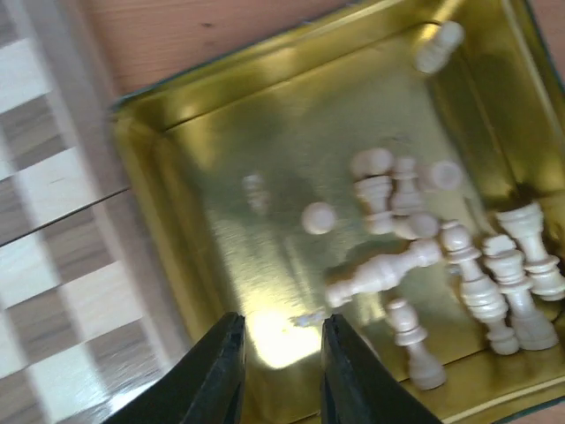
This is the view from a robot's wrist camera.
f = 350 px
So how far away from us is the spot at pixel (420, 253) in this picture in inches? Digits only. -> 7
I need to know if the spot at pixel (335, 213) is closer than 3.9 inches to the camera. -> No
How much distance separates the camera from the spot at pixel (154, 230) in inches? Digits only. -> 5
Is the spot at pixel (425, 55) less than 15 inches out from the lens? -> Yes
I'd like the distance from the camera to the spot at pixel (183, 211). I need it in inches. Digits only. -> 7
How far away from the viewer does the spot at pixel (91, 167) sit in inches? Digits only. -> 6
Could you estimate how far the spot at pixel (110, 184) is from the camera in inches? Digits only. -> 6
